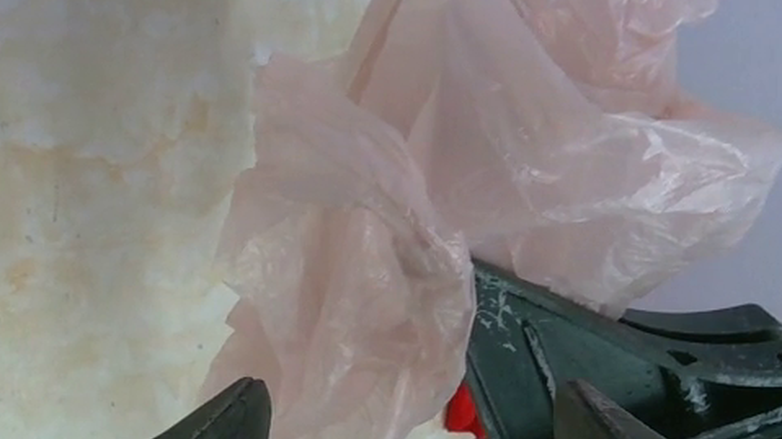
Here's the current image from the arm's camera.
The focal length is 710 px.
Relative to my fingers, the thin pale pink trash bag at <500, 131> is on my right.
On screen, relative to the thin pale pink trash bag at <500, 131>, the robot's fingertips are lower.
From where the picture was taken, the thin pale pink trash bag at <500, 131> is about 18.2 cm away.
